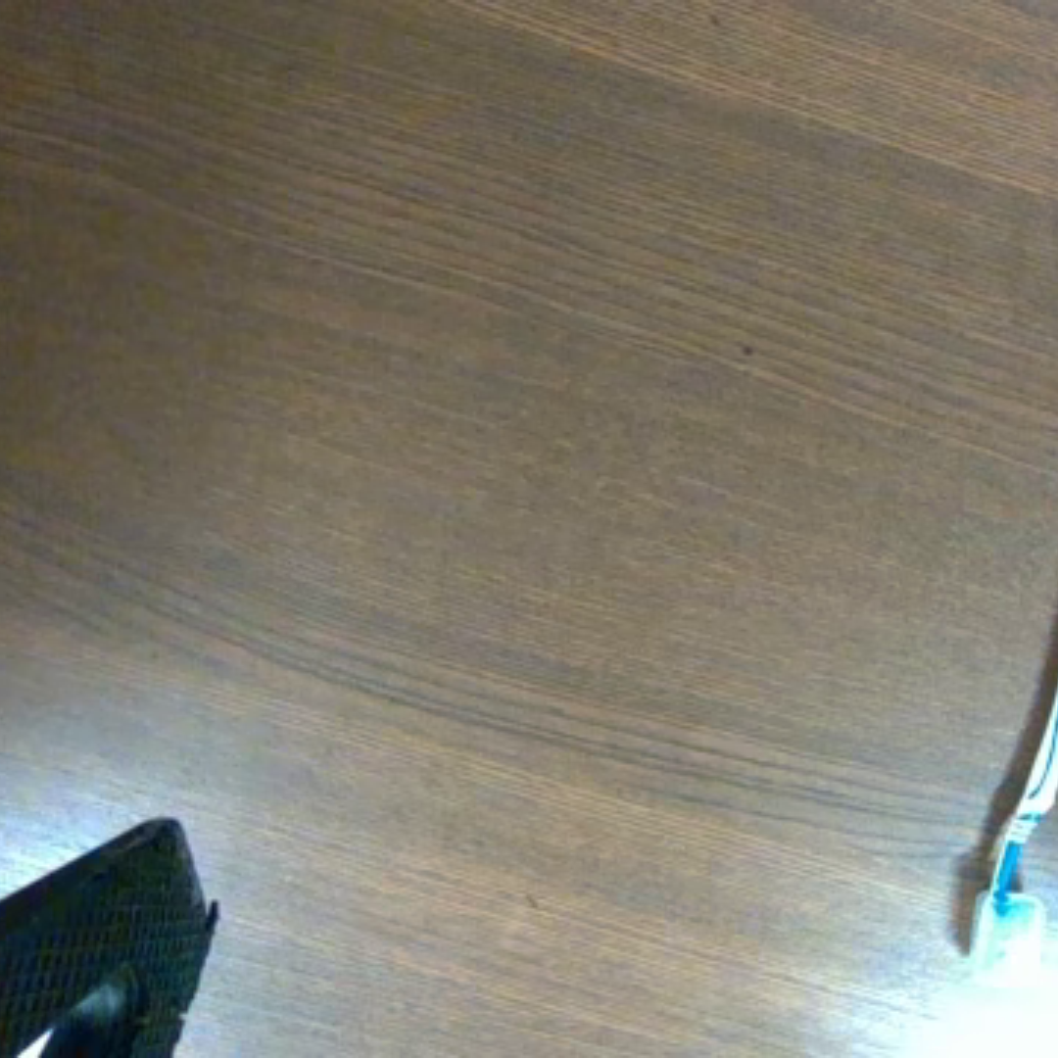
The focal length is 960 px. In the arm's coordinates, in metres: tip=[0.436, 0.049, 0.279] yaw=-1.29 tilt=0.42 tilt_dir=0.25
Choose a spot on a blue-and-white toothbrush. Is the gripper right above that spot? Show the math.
Blue-and-white toothbrush: at (1006, 944)
Where the gripper would land: (654, 588)
Gap right in the image: about 0.141 m
Gap up in the image: about -0.142 m
Image right, in the arm's axes = (cos(yaw), sin(yaw)) = (cos(-1.29), sin(-1.29)) = (0.277, -0.961)
Image up, in the arm's axes = (-sin(yaw), cos(yaw)) = (0.961, 0.277)
Move = gap right * image right + gap up * image up = 0.141 * (0.277, -0.961) + (-0.142) * (0.961, 0.277) = (-0.097, -0.175) m
New position = tip + move = (0.436, 0.049) + (-0.097, -0.175) = (0.339, -0.126) m
Distance to move = sqrt((-0.097)^2 + (-0.175)^2) = 0.200 m
Lined up (within 0.02 m)? 0.200 >= 0.02, so no
